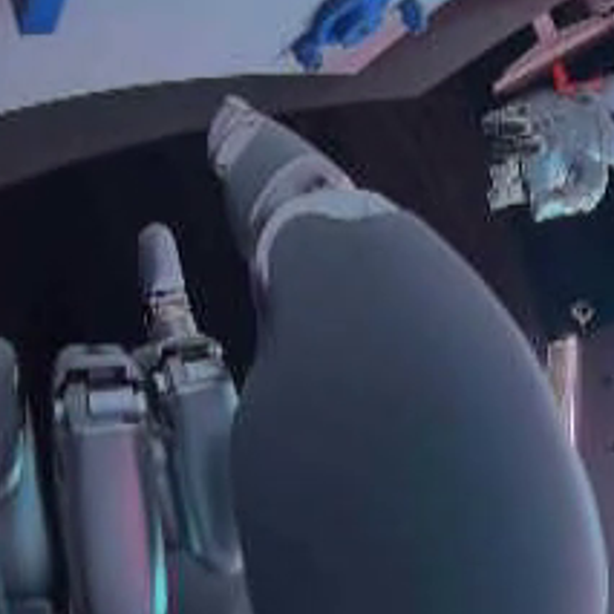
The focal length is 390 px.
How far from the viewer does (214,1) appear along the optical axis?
0.553 feet

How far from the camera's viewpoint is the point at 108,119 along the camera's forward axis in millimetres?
222

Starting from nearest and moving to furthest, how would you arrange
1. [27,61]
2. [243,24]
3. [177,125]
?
1. [27,61]
2. [243,24]
3. [177,125]

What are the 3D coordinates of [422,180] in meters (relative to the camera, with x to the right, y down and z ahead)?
(0.424, -0.369, 1.368)

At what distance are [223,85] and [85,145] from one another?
110 millimetres

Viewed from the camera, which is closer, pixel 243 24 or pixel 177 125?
pixel 243 24

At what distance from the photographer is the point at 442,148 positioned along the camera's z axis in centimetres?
157.7

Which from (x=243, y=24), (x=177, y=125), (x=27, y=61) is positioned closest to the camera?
(x=27, y=61)

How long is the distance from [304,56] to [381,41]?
14.5 cm

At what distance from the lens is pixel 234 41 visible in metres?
0.22

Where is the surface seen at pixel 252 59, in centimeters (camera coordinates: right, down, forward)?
(-3.7, -14.2, 25.4)

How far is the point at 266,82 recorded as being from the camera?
12.43 inches

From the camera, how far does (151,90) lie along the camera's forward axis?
0.22 m

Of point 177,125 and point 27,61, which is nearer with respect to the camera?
point 27,61

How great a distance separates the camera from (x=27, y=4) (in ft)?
0.25

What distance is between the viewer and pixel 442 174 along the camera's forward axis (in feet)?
4.98

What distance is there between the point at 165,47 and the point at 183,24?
0.056ft

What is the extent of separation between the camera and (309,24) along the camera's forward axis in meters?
0.25

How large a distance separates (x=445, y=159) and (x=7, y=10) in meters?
1.68

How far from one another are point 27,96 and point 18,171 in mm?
72

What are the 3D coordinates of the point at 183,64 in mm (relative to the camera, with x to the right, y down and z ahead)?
(-72, -116, 207)

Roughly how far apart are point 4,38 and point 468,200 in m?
1.81
